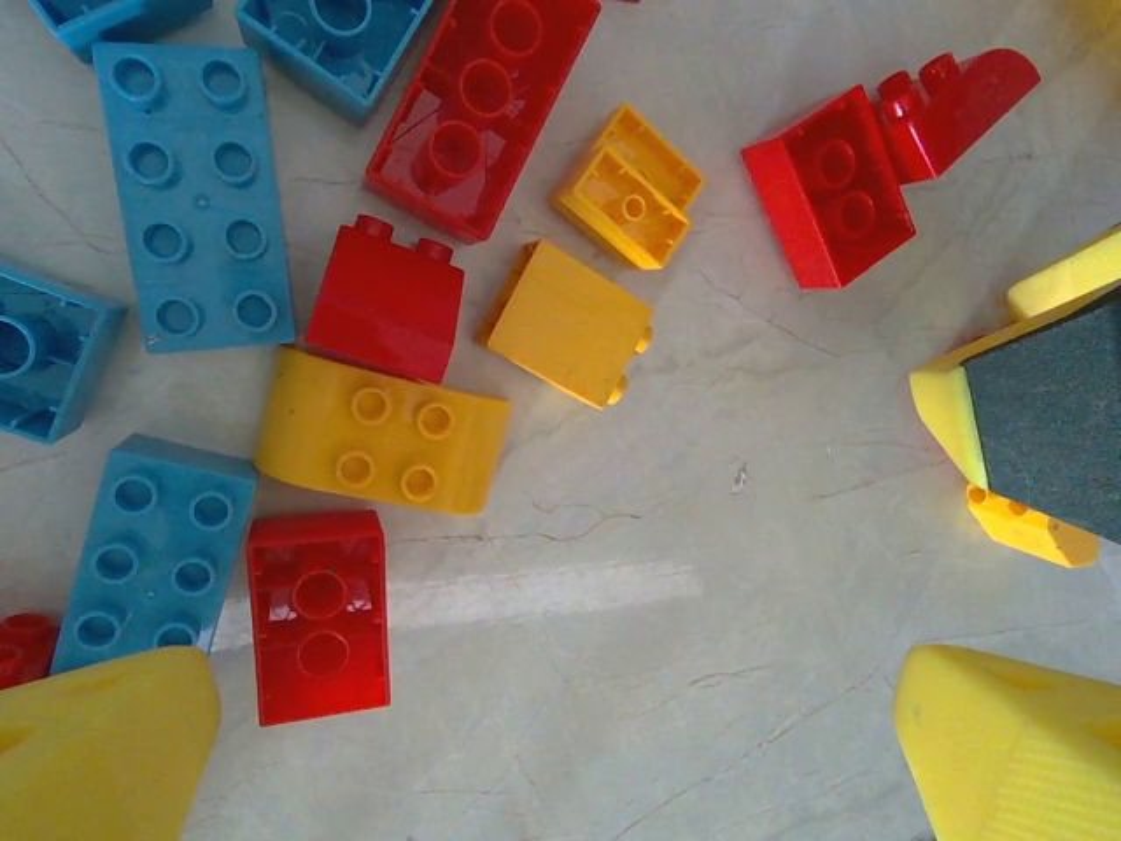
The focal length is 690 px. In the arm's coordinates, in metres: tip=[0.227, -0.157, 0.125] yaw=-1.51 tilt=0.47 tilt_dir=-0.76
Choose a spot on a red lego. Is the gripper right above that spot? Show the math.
Red lego: at (317, 565)
Spot straight below the gripper: (430, 515)
Error right in the image ≈ -0.028 m
Error up in the image ≈ -0.009 m
Image right, in the arm's axes = (cos(yaw), sin(yaw)) = (cos(-1.51), sin(-1.51)) = (0.061, -0.998)
Image up, in the arm's axes = (-sin(yaw), cos(yaw)) = (0.998, 0.061)
Move = error right * image right + error up * image up = -0.028 * (0.061, -0.998) + (-0.009) * (0.998, 0.061) = (-0.011, 0.027) m
Goal = tip + move = (0.227, -0.157) + (-0.011, 0.027) = (0.216, -0.130) m
Length of the move = sqrt((-0.011)^2 + 0.027^2) = 0.029 m
Lined up (within 0.02 m)? 0.029 >= 0.02, so no
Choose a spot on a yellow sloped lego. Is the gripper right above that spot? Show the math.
Yellow sloped lego: at (347, 430)
Spot straight below the gripper: (430, 515)
Error right in the image ≈ -0.019 m
Error up in the image ≈ 0.023 m
Image right, in the arm's axes = (cos(yaw), sin(yaw)) = (cos(-1.51), sin(-1.51)) = (0.061, -0.998)
Image up, in the arm's axes = (-sin(yaw), cos(yaw)) = (0.998, 0.061)
Move = error right * image right + error up * image up = -0.019 * (0.061, -0.998) + 0.023 * (0.998, 0.061) = (0.022, 0.020) m
Goal = tip + move = (0.227, -0.157) + (0.022, 0.020) = (0.249, -0.137) m
Length of the move = sqrt(0.022^2 + 0.020^2) = 0.030 m
Lined up (within 0.02 m)? 0.030 >= 0.02, so no
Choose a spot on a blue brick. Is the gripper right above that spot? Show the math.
Blue brick: at (184, 106)
Spot straight below the gripper: (430, 515)
Error right in the image ≈ -0.049 m
Error up in the image ≈ 0.095 m
Image right, in the arm's axes = (cos(yaw), sin(yaw)) = (cos(-1.51), sin(-1.51)) = (0.061, -0.998)
Image up, in the arm's axes = (-sin(yaw), cos(yaw)) = (0.998, 0.061)
Move = error right * image right + error up * image up = -0.049 * (0.061, -0.998) + 0.095 * (0.998, 0.061) = (0.092, 0.055) m
Goal = tip + move = (0.227, -0.157) + (0.092, 0.055) = (0.319, -0.102) m
Length of the move = sqrt(0.092^2 + 0.055^2) = 0.107 m
Lined up (within 0.02 m)? 0.107 >= 0.02, so no
